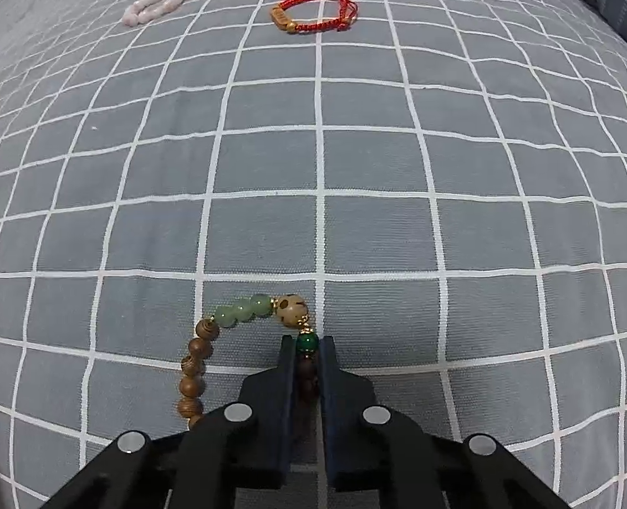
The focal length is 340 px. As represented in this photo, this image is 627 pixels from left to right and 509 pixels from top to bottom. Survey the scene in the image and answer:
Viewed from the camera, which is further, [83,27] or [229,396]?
[83,27]

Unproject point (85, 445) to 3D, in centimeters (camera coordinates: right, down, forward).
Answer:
(-9.5, 7.9, 10.2)

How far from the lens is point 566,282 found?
4.96 inches

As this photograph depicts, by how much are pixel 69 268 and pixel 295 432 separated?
0.417ft

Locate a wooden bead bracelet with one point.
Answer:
[198, 363]

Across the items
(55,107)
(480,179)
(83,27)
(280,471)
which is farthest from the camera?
(83,27)

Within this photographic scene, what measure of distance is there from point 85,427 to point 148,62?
223 millimetres

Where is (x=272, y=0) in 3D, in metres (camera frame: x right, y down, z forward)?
(-0.032, -0.204, 0.217)

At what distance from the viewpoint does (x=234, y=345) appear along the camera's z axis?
0.12 metres

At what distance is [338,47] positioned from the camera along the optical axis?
0.18 m

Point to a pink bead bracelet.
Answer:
[158,3]

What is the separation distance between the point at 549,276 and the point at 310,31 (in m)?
0.20

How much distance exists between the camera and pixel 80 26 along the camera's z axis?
24.6 cm

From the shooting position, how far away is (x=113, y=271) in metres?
0.13

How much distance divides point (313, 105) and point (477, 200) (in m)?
0.09

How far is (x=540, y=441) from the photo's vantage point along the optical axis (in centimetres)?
10.0

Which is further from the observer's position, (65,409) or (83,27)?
(83,27)

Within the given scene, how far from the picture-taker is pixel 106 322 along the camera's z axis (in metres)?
0.12

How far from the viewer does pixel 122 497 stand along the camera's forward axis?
46 mm
